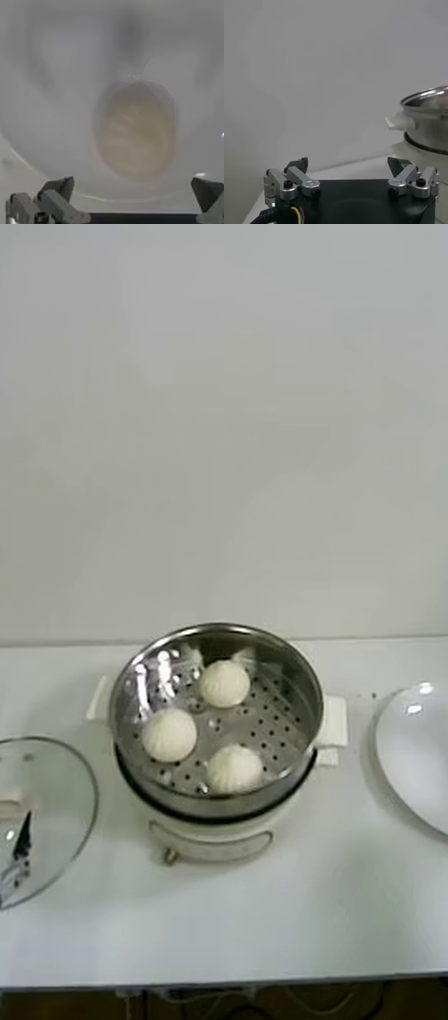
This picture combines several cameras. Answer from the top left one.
The lone bun at (136,129) measures 91 millimetres across.
Judging by eye, the plate at (21,77) is 302 millimetres from the camera.
